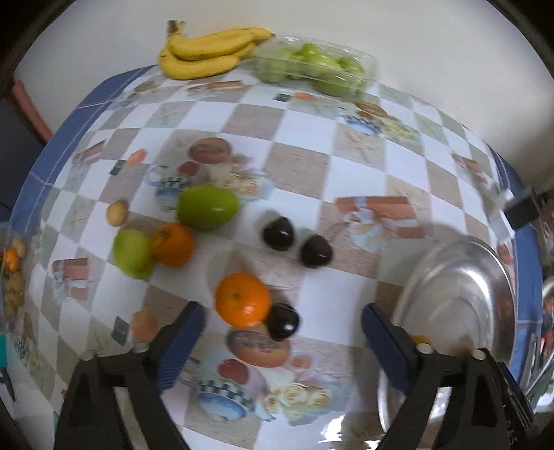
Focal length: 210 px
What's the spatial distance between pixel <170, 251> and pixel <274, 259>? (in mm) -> Approximately 85mm
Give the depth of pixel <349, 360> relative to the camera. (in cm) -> Approximately 15.2cm
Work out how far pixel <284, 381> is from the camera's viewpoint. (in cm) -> Approximately 14.5cm
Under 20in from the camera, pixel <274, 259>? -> Yes
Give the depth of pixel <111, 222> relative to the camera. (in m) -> Approximately 0.167m
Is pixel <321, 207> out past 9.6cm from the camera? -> Yes
